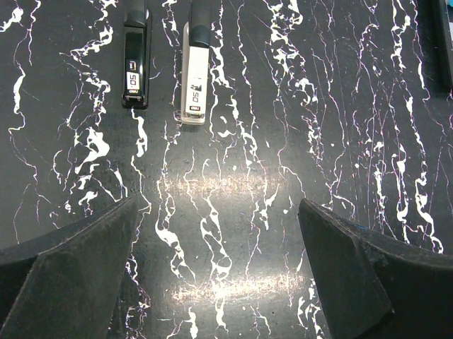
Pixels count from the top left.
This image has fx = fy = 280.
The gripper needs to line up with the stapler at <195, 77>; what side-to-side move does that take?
Best guess: 3.1 centimetres left.
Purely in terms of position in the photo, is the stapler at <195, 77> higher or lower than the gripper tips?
In the photo, the stapler at <195, 77> appears higher than the gripper tips.
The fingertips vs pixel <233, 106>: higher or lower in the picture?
The fingertips are lower in the picture.
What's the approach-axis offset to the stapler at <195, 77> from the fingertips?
Around 22.0 centimetres to go.
